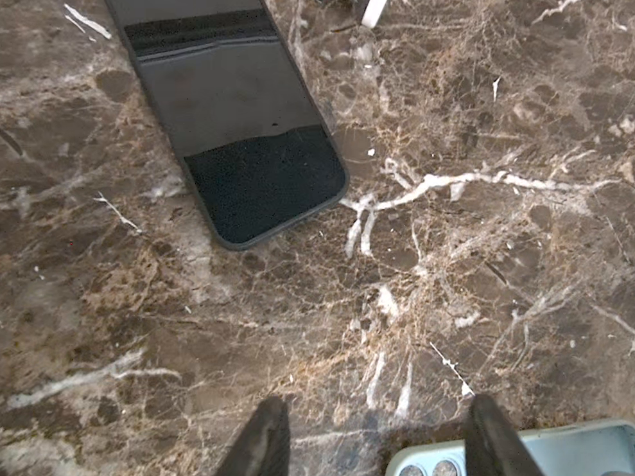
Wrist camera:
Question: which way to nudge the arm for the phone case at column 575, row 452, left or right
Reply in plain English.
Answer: Right, that's it.

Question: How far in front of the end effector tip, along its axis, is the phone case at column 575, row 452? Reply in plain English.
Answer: Looks like 3.2 inches.

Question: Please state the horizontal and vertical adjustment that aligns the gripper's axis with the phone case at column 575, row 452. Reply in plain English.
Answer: It's 4.3 inches to the right and 5.5 inches down in the gripper's frame.

